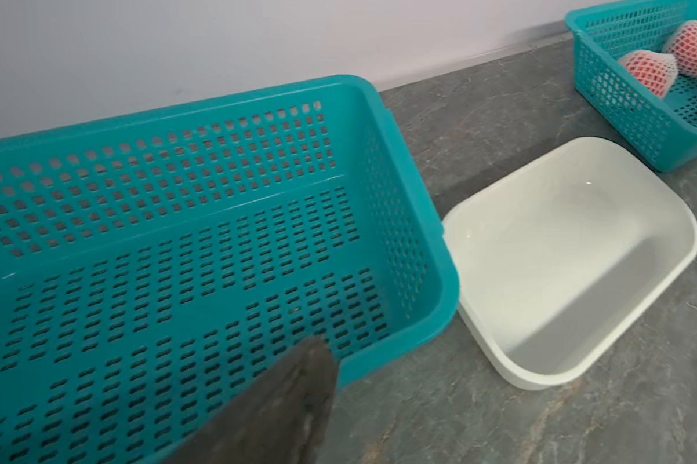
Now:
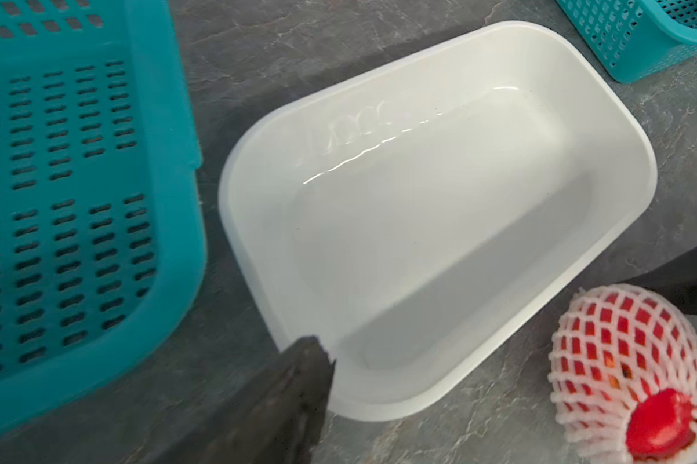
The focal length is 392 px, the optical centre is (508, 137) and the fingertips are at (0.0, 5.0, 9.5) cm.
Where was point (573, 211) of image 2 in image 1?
[643, 266]
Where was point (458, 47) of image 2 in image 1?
[551, 159]
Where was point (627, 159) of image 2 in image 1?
[676, 227]
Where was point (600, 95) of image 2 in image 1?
[650, 182]
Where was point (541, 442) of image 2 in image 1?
[646, 434]
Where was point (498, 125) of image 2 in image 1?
[581, 208]
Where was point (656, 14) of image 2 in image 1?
[680, 123]
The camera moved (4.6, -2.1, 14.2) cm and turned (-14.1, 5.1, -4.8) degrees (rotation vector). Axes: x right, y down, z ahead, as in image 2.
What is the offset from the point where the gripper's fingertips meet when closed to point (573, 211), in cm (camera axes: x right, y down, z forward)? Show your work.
Same point in image 1: (643, 266)
Lens distortion: small, but non-square pixels can throw off triangulation
Depth by eye ≈ 30.9 cm
Right of the camera ≈ 5.1 cm
Down from the camera ≈ 5.5 cm
Offset = (right, down, depth) − fingertips = (5.1, 5.5, 30.9) − (0.0, 5.0, 9.5) = (5.1, 0.5, 21.4) cm
Between the fingers? no
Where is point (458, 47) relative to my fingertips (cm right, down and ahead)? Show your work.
Same point in image 1: (551, 159)
Lens distortion: small
Corrected for the turn = (551, 159) rotated by (14.1, -5.1, 4.8) degrees = (518, 64)
Shift in x = 518 − 458 = 60 px
Pixels from centre = 518 − 508 = 10 px
Depth = (focal length × move right − pixels from centre × move ahead) ÷ shift = (392 × 4.6 − 10 × 14.2) ÷ 60 = (1803.2 − 142) ÷ 60 = 1661.2 ÷ 60 = 27.7 cm
Right of the camera ≈ -3.5 cm
Down from the camera ≈ -6.0 cm
Offset = (right, down, depth) − fingertips = (-3.5, -6.0, 27.7) − (0.0, 5.0, 9.5) = (-3.5, -11.0, 18.2) cm
Between the fingers? no
